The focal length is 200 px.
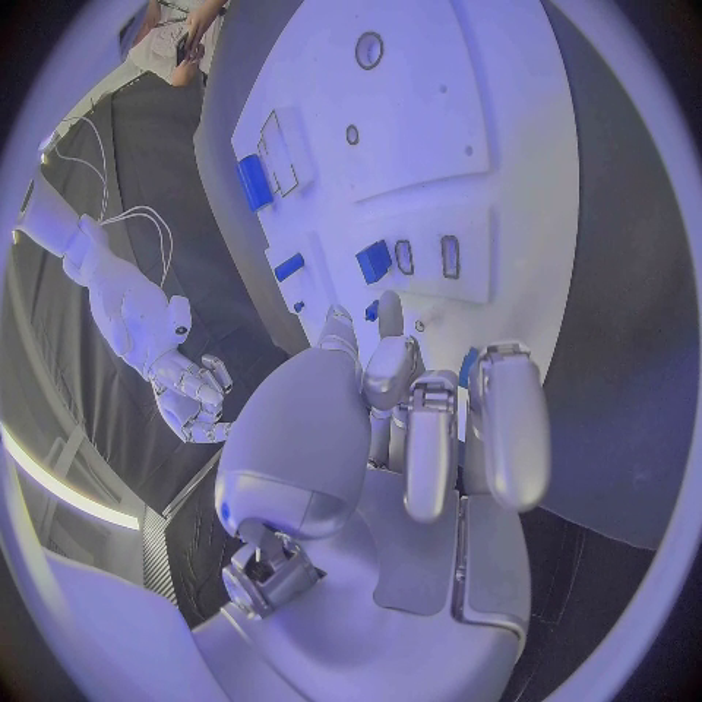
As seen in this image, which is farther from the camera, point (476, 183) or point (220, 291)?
point (220, 291)

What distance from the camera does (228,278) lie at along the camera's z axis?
0.870 metres

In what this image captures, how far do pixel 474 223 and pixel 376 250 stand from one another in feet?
0.239

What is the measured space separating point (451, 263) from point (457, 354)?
0.238 feet

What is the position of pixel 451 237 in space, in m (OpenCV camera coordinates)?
(0.062, -0.059, 0.109)

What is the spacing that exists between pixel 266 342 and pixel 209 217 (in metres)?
0.681

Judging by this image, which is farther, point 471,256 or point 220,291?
point 220,291

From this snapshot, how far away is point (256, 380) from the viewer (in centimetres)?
123.3

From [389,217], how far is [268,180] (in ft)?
0.576

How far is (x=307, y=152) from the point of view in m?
0.149

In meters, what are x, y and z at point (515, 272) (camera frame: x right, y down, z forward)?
(0.100, -0.040, 0.095)

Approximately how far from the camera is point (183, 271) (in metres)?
0.686

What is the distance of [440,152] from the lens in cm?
8.4

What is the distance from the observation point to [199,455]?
0.916m

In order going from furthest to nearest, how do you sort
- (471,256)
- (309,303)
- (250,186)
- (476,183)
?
(309,303)
(250,186)
(471,256)
(476,183)

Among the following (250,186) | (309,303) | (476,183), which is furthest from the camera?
(309,303)

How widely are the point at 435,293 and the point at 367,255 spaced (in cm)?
5.6

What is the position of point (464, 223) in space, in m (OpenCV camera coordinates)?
(0.067, -0.064, 0.099)

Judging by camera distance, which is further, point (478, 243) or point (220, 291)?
point (220, 291)

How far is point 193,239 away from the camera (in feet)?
2.176

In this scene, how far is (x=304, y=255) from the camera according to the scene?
9.06 inches

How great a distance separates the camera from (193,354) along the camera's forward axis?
0.885 m

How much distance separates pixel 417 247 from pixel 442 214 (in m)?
0.028
